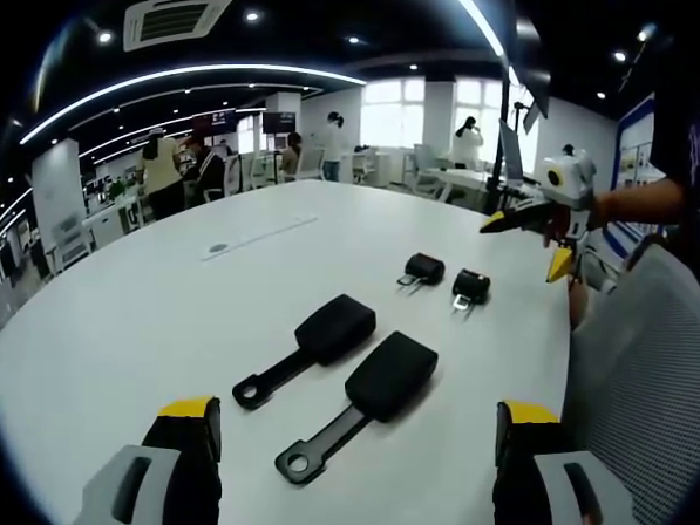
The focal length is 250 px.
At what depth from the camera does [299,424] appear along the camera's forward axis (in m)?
0.170

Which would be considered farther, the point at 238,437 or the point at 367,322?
the point at 367,322

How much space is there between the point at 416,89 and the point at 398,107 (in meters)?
0.556

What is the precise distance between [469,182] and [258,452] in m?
2.311

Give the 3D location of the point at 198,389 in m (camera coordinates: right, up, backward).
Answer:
(-0.151, -0.122, -0.188)

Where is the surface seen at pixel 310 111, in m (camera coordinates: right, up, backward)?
(-1.046, 3.955, -5.575)

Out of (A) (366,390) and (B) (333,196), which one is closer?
(A) (366,390)

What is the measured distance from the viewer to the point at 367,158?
430.9cm

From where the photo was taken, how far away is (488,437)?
0.482 ft

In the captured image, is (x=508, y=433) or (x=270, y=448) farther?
(x=270, y=448)

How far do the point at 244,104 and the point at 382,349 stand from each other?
294.22 inches

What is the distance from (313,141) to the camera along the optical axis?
4.689m

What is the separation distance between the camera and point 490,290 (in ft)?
1.119

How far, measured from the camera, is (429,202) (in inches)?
31.26

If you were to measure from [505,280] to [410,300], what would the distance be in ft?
0.630

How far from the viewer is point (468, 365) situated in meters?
0.221

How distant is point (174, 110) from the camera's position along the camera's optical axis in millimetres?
4227

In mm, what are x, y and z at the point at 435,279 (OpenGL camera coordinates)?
(126, -24, -351)

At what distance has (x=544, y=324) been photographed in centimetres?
26.5

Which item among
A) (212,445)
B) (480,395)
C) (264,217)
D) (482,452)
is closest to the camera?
(212,445)

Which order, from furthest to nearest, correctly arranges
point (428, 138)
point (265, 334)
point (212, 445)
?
point (428, 138) → point (265, 334) → point (212, 445)

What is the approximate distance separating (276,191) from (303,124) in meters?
5.906

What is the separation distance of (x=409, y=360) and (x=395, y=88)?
542.7 cm
